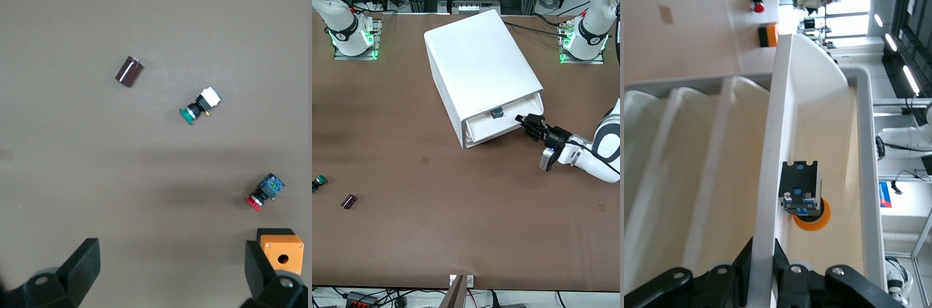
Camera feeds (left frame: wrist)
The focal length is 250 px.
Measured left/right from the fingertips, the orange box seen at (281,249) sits 191 millimetres right.
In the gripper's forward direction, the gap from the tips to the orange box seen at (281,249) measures 302 millimetres.
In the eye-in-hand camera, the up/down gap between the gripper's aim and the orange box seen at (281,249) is 161 millimetres down.
